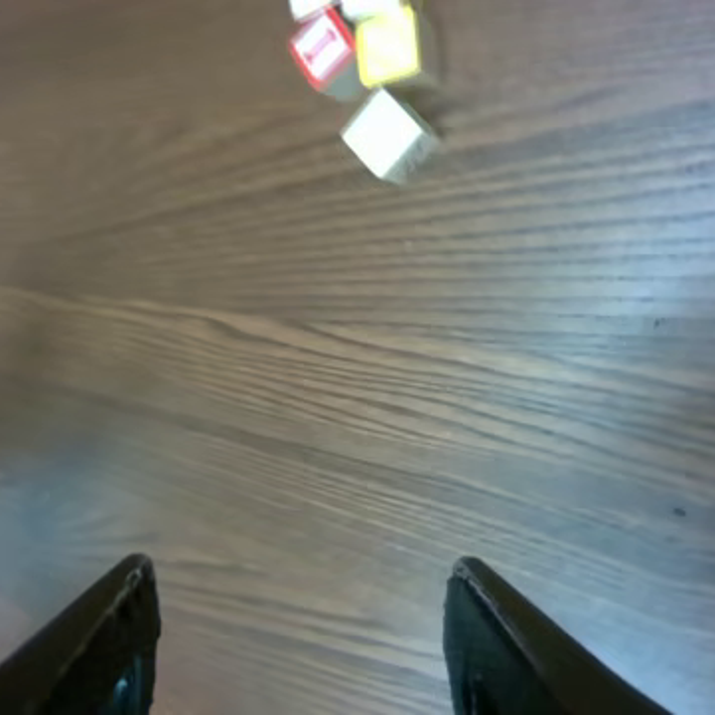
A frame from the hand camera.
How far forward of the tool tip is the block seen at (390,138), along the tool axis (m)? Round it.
Roughly 0.25 meters.
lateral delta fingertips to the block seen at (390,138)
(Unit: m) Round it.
0.04 meters right.
